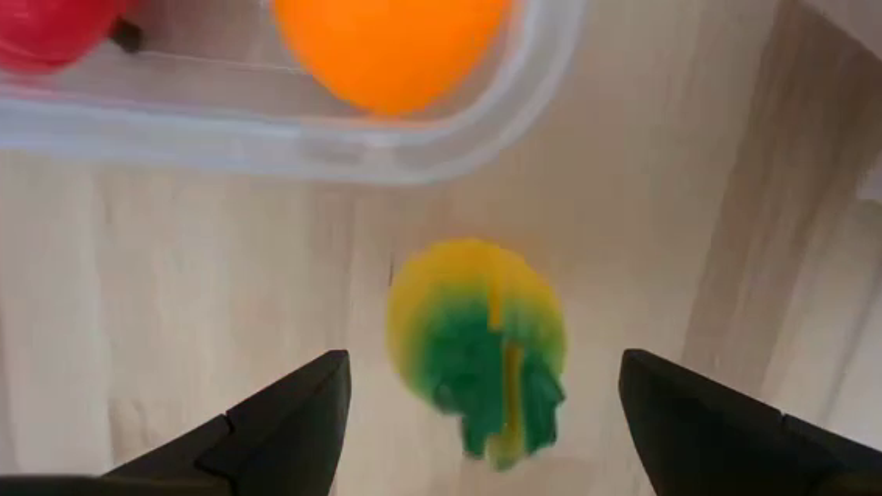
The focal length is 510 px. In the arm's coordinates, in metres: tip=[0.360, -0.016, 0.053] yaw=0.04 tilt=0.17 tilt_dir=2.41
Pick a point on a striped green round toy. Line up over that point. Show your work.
Striped green round toy: pixel (509, 363)
Going straight down, the gripper lands at: (493, 370)
Offset right in the image ≈ 0.004 m
Offset up in the image ≈ 0.004 m
Image right, in the arm's axes = (cos(yaw), sin(yaw)) = (cos(0.04), sin(0.04)) = (0.999, 0.040)
Image up, in the arm's axes = (-sin(yaw), cos(yaw)) = (-0.040, 0.999)
Move = offset right * image right + offset up * image up = 0.004 * (0.999, 0.040) + 0.004 * (-0.040, 0.999) = (0.004, 0.004) m
New position = tip + move = (0.360, -0.016) + (0.004, 0.004) = (0.364, -0.012) m
Distance to move = sqrt(0.004^2 + 0.004^2) = 0.006 m
Lined up before moving (within 0.02 m)? 0.006 < 0.02, so yes
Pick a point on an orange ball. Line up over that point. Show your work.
Orange ball: pixel (389, 52)
Going straight down, the gripper lands at: (493, 370)
Offset right in the image ≈ -0.023 m
Offset up in the image ≈ 0.066 m
Image right, in the arm's axes = (cos(yaw), sin(yaw)) = (cos(0.04), sin(0.04)) = (0.999, 0.040)
Image up, in the arm's axes = (-sin(yaw), cos(yaw)) = (-0.040, 0.999)
Move = offset right * image right + offset up * image up = -0.023 * (0.999, 0.040) + 0.066 * (-0.040, 0.999) = (-0.026, 0.065) m
New position = tip + move = (0.360, -0.016) + (-0.026, 0.065) = (0.334, 0.049) m
Distance to move = sqrt((-0.026)^2 + 0.065^2) = 0.070 m
Lined up before moving (within 0.02 m)? 0.070 >= 0.02, so no
